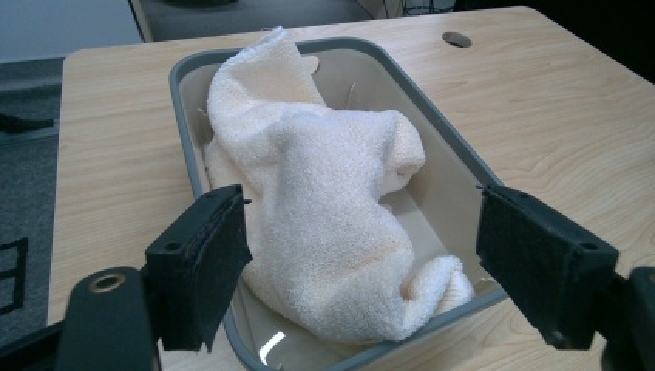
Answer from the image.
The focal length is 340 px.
please estimate depth for the towel at [325, 203]
Use centimetres. -> ~18.6 centimetres.
Compute the depth of the spot at [362, 308] in camera coordinates. Use centimetres. -> ~15.3 centimetres.
Find the depth of the spot at [485, 245]. Use centimetres. -> ~9.7 centimetres.
So which is further, the spot at [380, 57] or the spot at [147, 98]? -> The spot at [147, 98].
At what distance from the camera does the spot at [85, 95] appear (centimetres)? -> ~36.6 centimetres.
